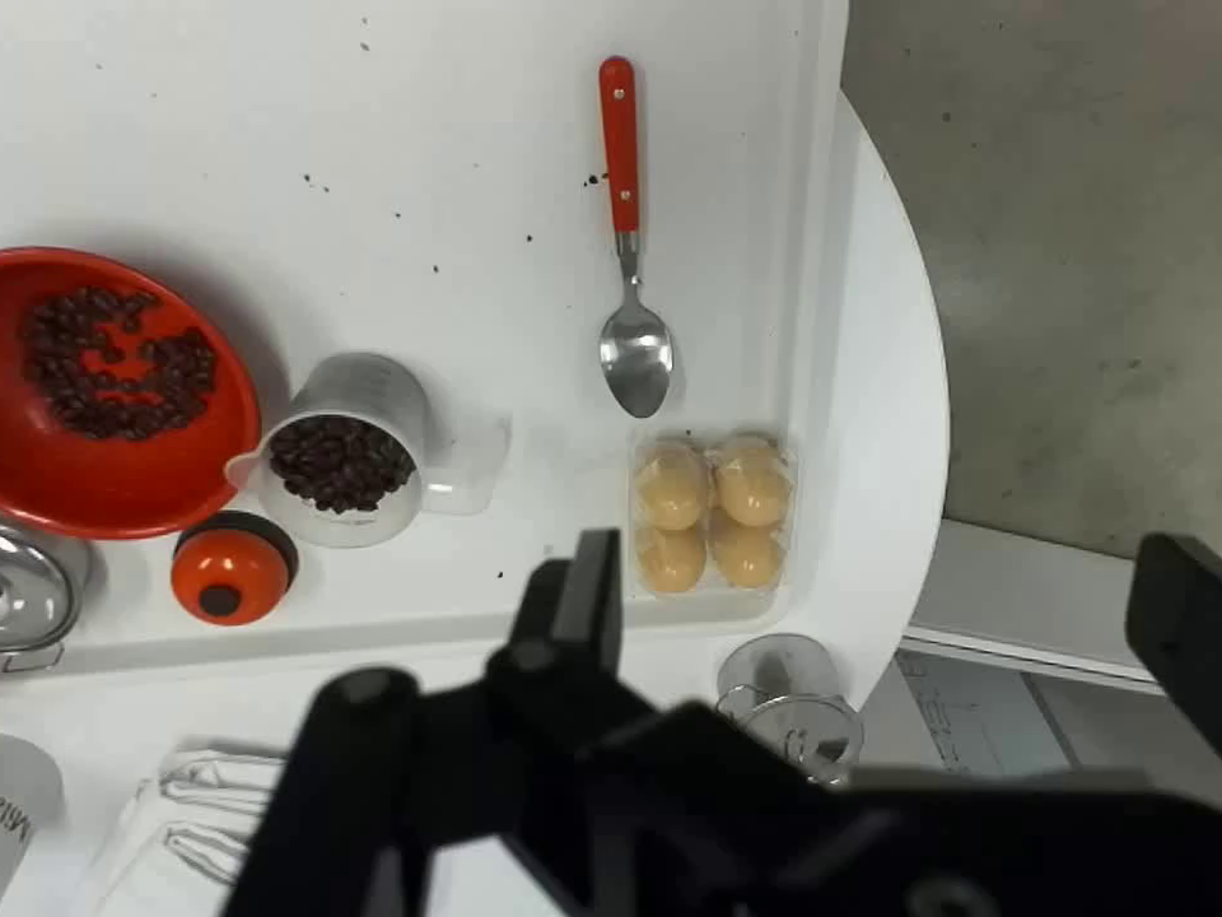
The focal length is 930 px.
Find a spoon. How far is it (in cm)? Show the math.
Pixel: (634, 344)
Opposite edges: (598, 76), (646, 418)
Apparent size = √((646 − 598)² + (418 − 76)²) = 345 px
Real size ≈ 18.9 cm
Depth = focal length × real size ÷ apparent size = 930 × 18.9 ÷ 345 = 50.9 cm
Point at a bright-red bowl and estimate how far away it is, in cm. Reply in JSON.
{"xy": [10, 470], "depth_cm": 48.3}
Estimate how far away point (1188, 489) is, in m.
1.71
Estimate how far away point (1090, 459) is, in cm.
164.3
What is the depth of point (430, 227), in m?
0.49
